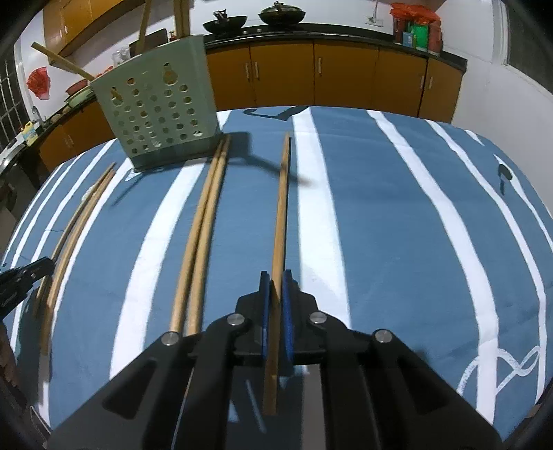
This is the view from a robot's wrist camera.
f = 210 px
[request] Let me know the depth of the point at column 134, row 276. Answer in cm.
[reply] Approximately 14.1cm.
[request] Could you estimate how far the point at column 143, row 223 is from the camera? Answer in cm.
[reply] 17.6cm or so.
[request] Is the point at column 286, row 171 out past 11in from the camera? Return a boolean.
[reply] false
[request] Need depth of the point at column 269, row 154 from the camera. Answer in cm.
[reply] Looks like 22.9cm.
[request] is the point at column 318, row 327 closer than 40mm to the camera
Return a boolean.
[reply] false
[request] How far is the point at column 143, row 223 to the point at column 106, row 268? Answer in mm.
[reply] About 58mm, straight-line.
